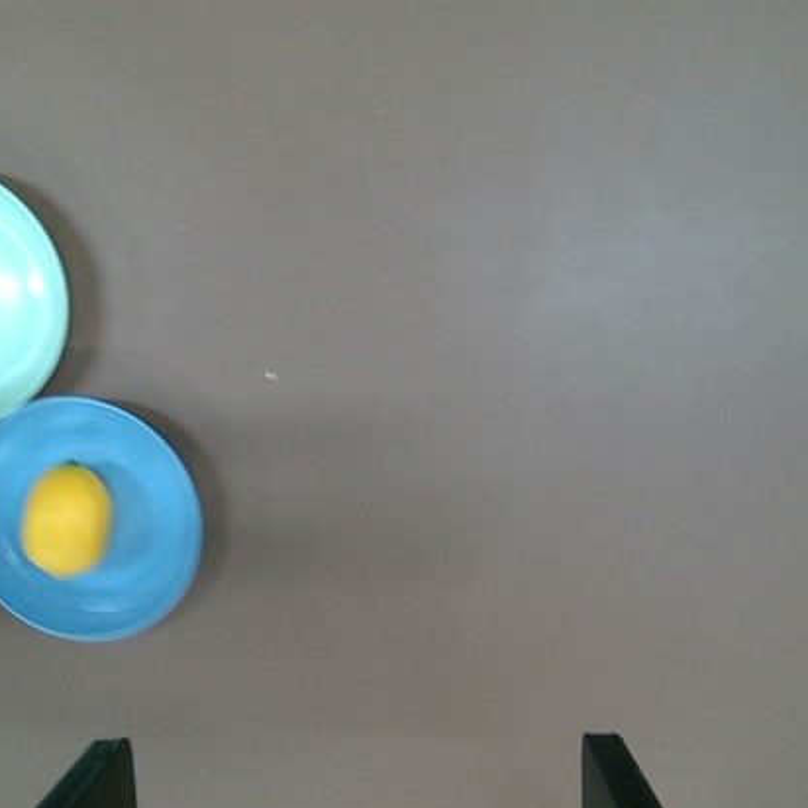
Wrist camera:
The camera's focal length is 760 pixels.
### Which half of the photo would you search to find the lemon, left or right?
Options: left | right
left

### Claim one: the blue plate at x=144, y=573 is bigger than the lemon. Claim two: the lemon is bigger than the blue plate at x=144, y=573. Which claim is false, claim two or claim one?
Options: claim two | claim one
claim two

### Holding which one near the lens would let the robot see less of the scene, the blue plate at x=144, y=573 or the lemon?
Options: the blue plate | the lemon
the blue plate

